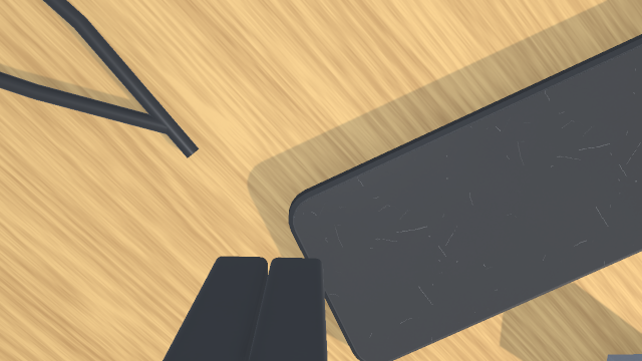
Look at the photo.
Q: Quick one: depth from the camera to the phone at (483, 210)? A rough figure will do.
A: 7 inches, roughly.
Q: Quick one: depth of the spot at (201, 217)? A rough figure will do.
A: 7 inches, roughly.
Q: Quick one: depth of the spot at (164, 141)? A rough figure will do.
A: 7 inches, roughly.
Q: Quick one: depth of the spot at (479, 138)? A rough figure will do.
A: 7 inches, roughly.
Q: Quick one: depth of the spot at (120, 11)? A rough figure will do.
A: 6 inches, roughly.
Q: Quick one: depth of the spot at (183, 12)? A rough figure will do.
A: 6 inches, roughly.
